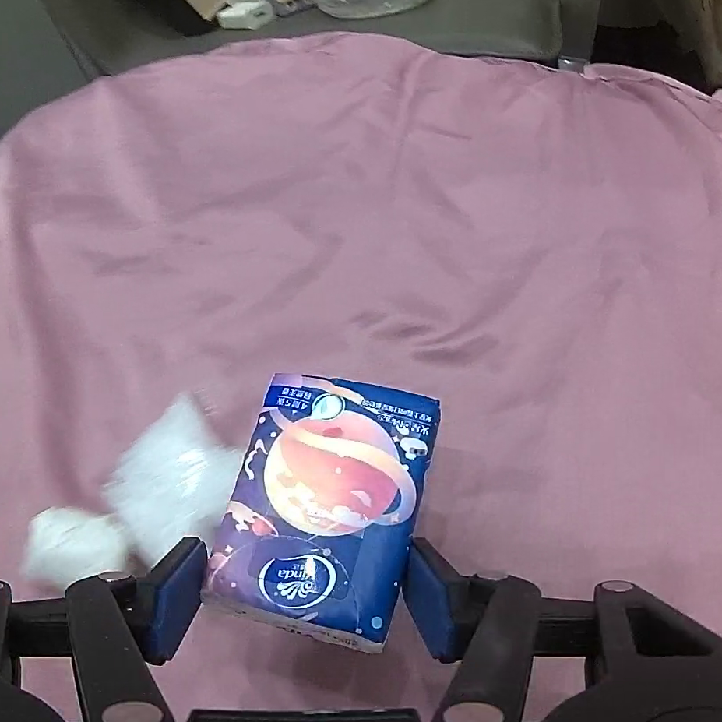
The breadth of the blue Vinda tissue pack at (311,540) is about 0.043 m.
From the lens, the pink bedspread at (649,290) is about 0.215 m away.
